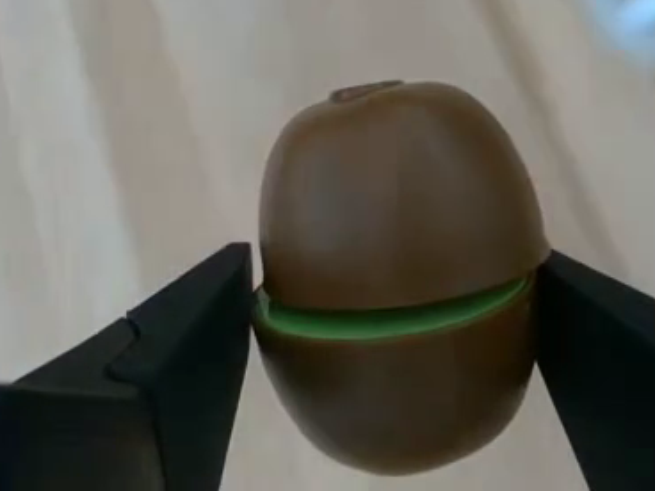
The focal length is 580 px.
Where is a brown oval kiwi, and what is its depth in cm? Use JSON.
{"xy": [397, 269], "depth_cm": 8.9}
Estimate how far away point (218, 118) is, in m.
0.27
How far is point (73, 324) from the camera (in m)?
0.27
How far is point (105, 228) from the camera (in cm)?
27.3
